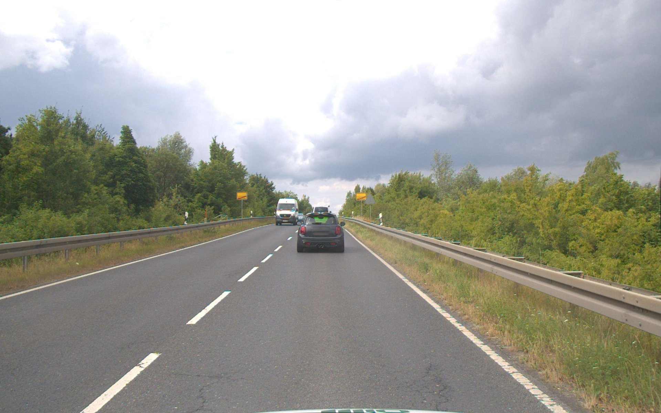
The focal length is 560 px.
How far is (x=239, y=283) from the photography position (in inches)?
455

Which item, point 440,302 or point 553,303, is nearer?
point 553,303

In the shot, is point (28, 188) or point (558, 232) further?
point (28, 188)

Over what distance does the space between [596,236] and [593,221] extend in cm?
54

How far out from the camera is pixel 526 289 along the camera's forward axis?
8542 millimetres

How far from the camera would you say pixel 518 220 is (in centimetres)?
1512

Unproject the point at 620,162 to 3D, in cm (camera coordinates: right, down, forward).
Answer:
(2512, -345, 4902)

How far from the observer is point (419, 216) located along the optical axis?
27852 mm

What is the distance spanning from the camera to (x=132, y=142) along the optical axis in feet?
102

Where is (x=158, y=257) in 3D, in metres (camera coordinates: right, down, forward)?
(-5.62, 1.65, 17.62)

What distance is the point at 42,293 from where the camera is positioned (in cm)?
986

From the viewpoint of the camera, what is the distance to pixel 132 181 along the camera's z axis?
1181 inches

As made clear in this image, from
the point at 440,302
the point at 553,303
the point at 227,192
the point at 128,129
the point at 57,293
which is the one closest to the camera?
the point at 553,303

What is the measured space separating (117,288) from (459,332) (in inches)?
266

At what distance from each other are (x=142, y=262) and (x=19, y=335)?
31.3 feet

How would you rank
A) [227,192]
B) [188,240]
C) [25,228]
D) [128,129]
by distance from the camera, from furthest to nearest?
[227,192], [128,129], [188,240], [25,228]

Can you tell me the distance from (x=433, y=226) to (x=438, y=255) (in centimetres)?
965

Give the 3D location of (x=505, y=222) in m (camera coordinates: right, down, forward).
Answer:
(4.61, 0.51, 15.09)

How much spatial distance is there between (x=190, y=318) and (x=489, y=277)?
537 centimetres

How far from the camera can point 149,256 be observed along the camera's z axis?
59.0ft

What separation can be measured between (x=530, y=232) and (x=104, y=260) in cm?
1128

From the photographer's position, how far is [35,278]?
11505 millimetres

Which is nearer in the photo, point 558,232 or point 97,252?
point 558,232
